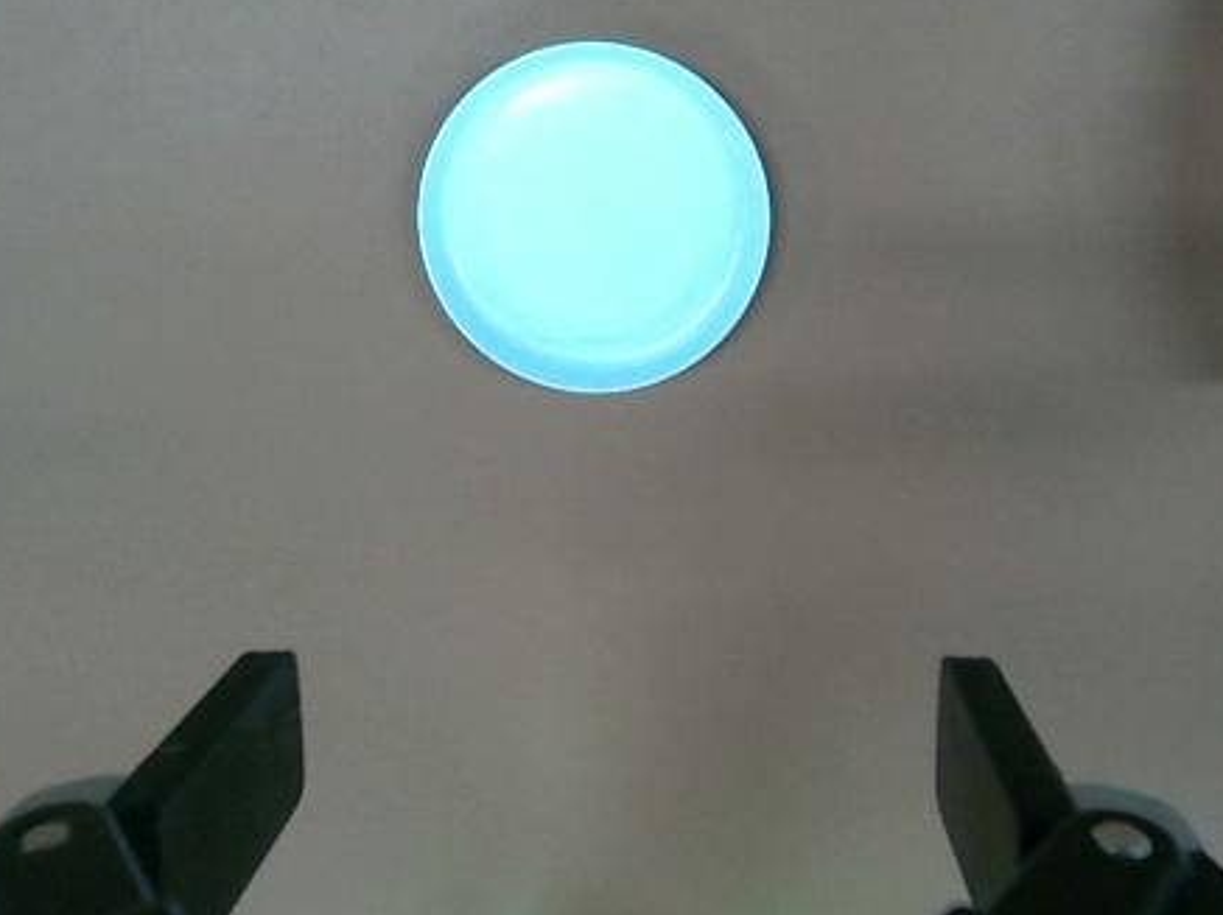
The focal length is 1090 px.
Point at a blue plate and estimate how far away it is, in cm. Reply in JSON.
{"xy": [594, 211], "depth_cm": 58.8}
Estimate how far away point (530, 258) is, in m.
0.591
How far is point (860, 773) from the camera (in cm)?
65.4
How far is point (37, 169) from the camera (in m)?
0.585
